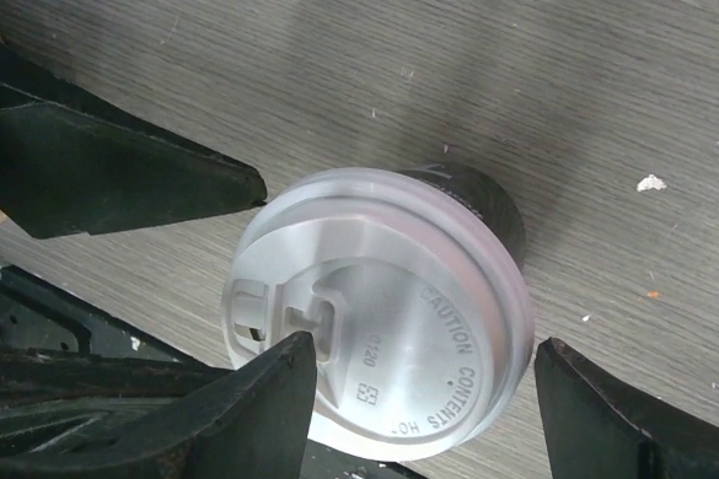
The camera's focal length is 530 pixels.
Measured from the fingertips, the lid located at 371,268 is 32 mm away.
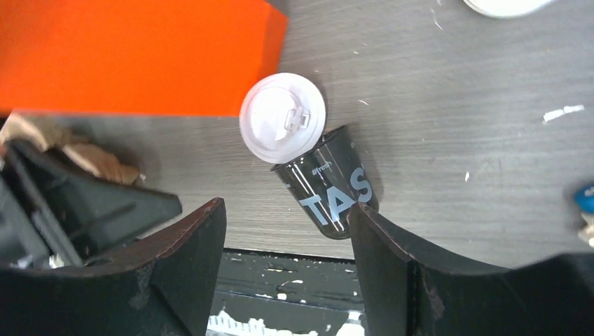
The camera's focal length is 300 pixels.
Measured from the fingertips, the white lid located at 283,108 is 185 mm away.
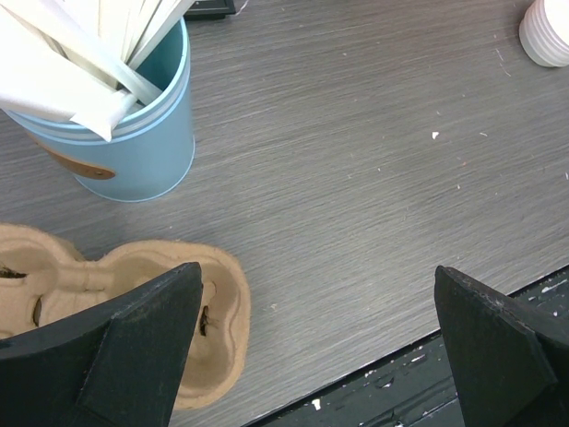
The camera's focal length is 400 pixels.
Measured from the fingertips, the light-blue cup is 174 mm away.
